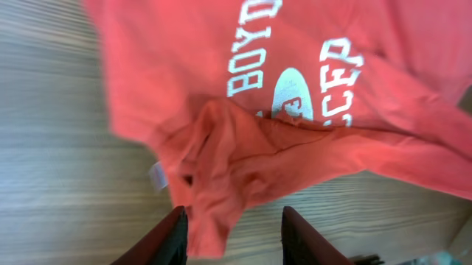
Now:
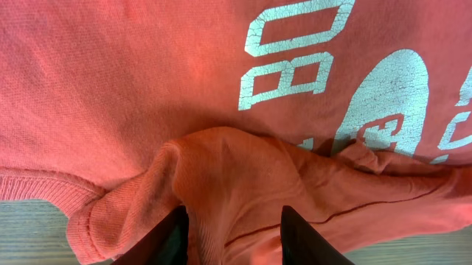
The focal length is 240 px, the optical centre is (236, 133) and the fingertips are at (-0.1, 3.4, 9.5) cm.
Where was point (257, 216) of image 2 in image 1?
[243, 151]
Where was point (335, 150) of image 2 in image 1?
[273, 116]
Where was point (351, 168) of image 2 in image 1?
[281, 123]
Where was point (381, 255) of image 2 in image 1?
[322, 202]
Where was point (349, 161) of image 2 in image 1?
[280, 120]
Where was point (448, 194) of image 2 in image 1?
[333, 138]
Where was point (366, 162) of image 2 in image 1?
[287, 119]
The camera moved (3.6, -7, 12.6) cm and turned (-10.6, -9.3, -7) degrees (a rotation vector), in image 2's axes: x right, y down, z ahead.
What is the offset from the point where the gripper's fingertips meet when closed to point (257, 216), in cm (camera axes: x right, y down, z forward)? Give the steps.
In image 1: (243, 151)
Lens distortion: small
Corrected for the turn = (243, 151) rotated by (10.6, 9.3, 7) degrees = (283, 110)
Disparity in y = 110 - 216 = -106 px
Pixels from centre = 110 - 133 = -23 px
Depth = (focal length * move down - pixels from centre * move ahead) / disparity = (240 * (-7) - (-23) * 12.6) / (-106) = (-1680 - (-289.8)) / (-106) = -1390.2 / (-106) = 13.1 cm
Right of the camera = (x - centre x) * depth / focal length = (257 - 236) * 13.1 / 240 = 1.1 cm
Down from the camera = (y - centre y) * depth / focal length = (216 - 133) * 13.1 / 240 = 4.5 cm
From the fingertips = (right, down, depth) - fingertips = (1.1, 4.5, 13.1) - (-0.1, 3.4, 9.5) = (1.2, 1.1, 3.6) cm
Would closing now pinch that exact spot? no
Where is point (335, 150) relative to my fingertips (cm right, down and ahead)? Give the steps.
In image 1: (273, 116)
Lens distortion: small
Corrected for the turn = (273, 116) rotated by (10.6, 9.3, 7) degrees = (321, 76)
Disparity in y = 76 - 150 = -74 px
Pixels from centre = 76 - 133 = -57 px
Depth = (focal length * move down - pixels from centre * move ahead) / disparity = (240 * (-7) - (-57) * 12.6) / (-74) = (-1680 - (-718.2)) / (-74) = -961.8 / (-74) = 13.0 cm
Right of the camera = (x - centre x) * depth / focal length = (335 - 236) * 13.0 / 240 = 5.4 cm
Down from the camera = (y - centre y) * depth / focal length = (150 - 133) * 13.0 / 240 = 0.9 cm
From the fingertips = (right, down, depth) - fingertips = (5.4, 0.9, 13.0) - (-0.1, 3.4, 9.5) = (5.5, -2.5, 3.5) cm
Would closing now pinch that exact spot? no
